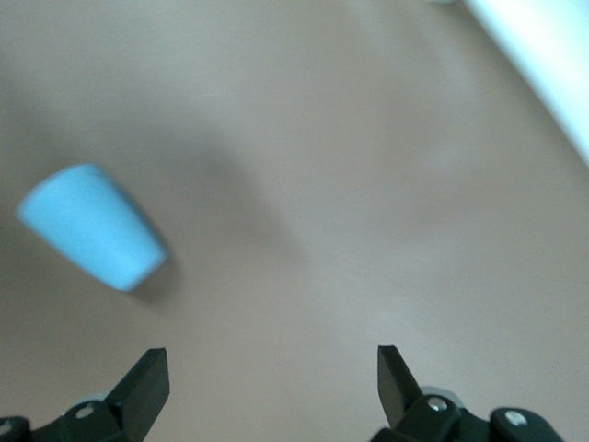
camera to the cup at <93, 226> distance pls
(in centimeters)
It's 29.9 cm away.
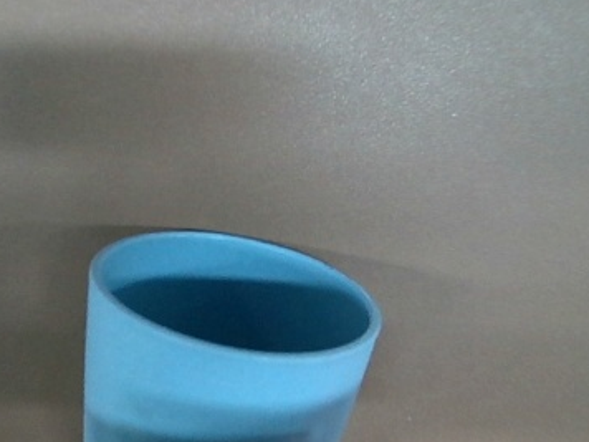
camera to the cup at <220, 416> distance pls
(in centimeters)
It's 14.4 cm away.
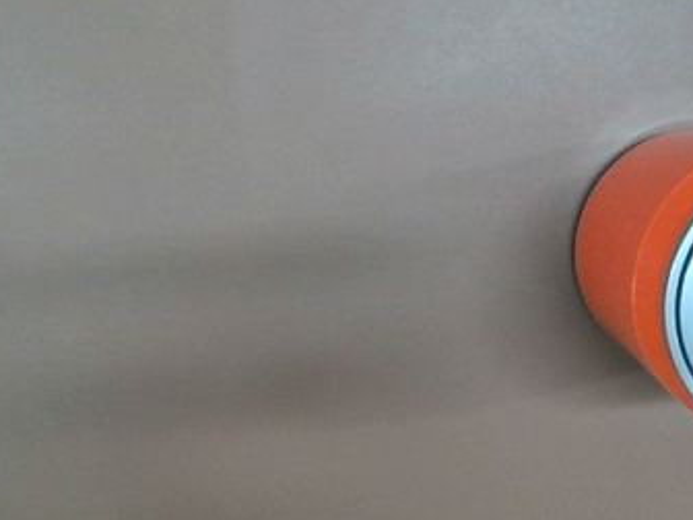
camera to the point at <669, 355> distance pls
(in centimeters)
It's 42.2 cm away.
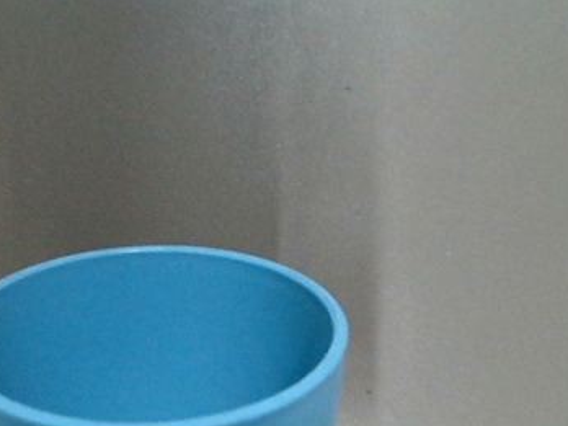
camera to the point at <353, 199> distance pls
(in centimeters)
It's 19.3 cm away.
